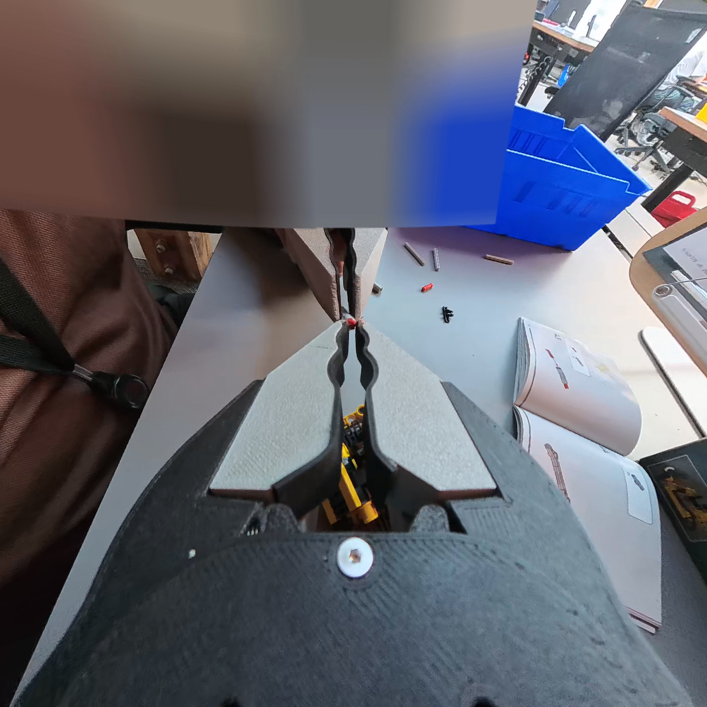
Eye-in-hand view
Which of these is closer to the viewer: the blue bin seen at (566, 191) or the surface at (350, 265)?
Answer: The surface at (350, 265).
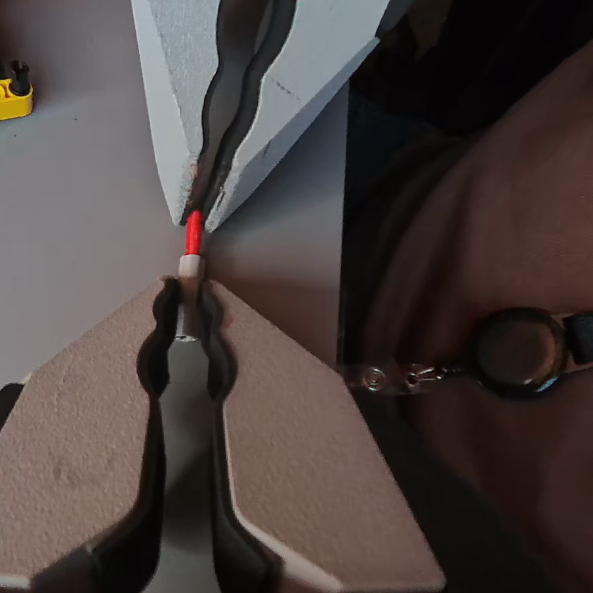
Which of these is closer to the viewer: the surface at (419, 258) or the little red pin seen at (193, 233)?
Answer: The little red pin seen at (193, 233).
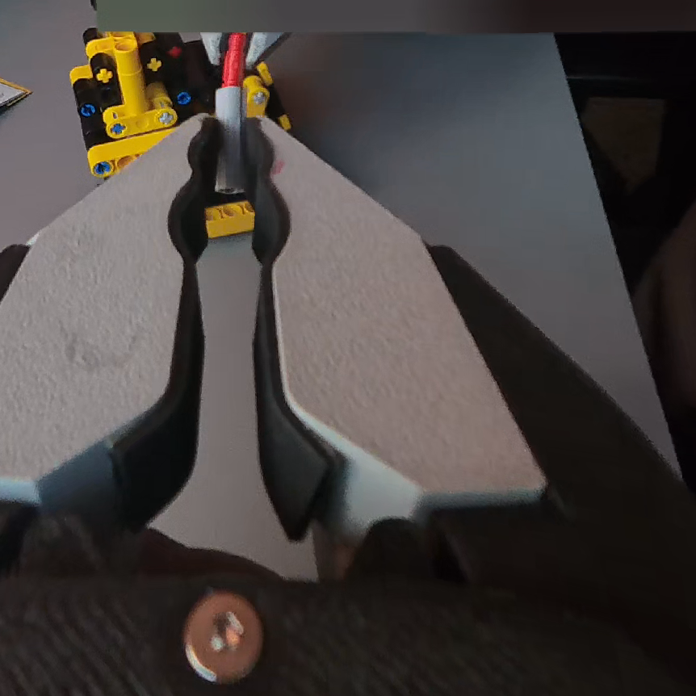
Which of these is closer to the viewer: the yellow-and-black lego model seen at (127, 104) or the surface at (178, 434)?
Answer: The surface at (178, 434).
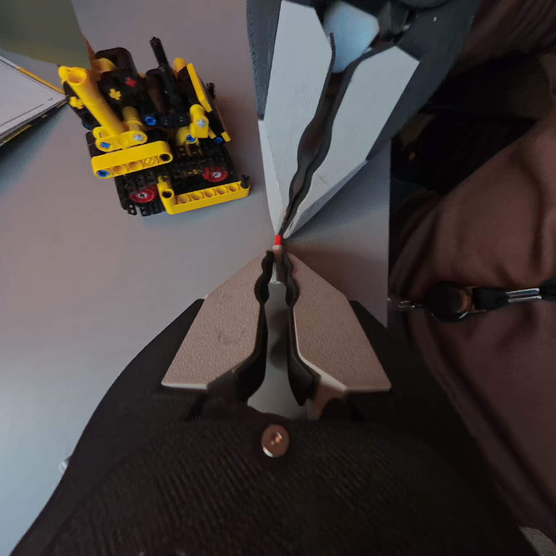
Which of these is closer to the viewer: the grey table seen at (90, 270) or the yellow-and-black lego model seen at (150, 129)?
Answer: The yellow-and-black lego model.
